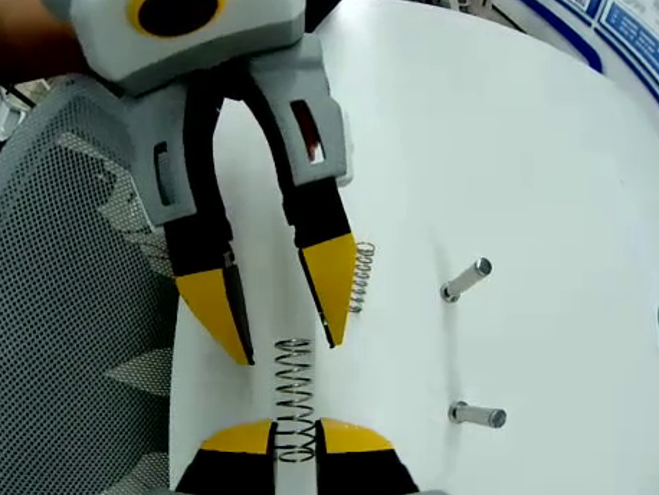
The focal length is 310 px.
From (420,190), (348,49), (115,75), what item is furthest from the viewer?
(348,49)

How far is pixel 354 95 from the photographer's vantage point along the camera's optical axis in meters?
0.316

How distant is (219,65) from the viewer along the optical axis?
10.0 cm

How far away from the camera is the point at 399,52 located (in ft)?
1.214

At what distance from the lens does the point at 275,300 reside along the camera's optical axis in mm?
217

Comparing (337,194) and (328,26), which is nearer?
(337,194)

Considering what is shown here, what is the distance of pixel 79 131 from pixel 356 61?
33.3 cm

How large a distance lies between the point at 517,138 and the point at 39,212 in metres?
0.475

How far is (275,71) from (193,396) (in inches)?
8.21

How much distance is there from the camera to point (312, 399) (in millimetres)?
188

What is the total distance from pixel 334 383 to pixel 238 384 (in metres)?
0.068

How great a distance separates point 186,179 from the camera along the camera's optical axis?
105 mm

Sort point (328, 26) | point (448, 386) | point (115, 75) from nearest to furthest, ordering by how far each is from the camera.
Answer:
point (115, 75)
point (448, 386)
point (328, 26)

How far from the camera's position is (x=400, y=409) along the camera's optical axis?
0.186 m

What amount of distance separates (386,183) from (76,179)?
259 mm

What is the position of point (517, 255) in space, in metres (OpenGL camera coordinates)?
(0.171, -0.003, -0.239)

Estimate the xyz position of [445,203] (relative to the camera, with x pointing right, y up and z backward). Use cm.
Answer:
(10.4, 4.0, -25.7)

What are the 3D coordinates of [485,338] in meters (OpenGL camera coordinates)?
(0.124, -0.067, -0.208)

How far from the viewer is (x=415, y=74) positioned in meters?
0.345

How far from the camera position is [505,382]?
19.3 cm

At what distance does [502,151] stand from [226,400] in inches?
14.23

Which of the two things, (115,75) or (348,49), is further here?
(348,49)

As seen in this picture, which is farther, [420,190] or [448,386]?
[420,190]
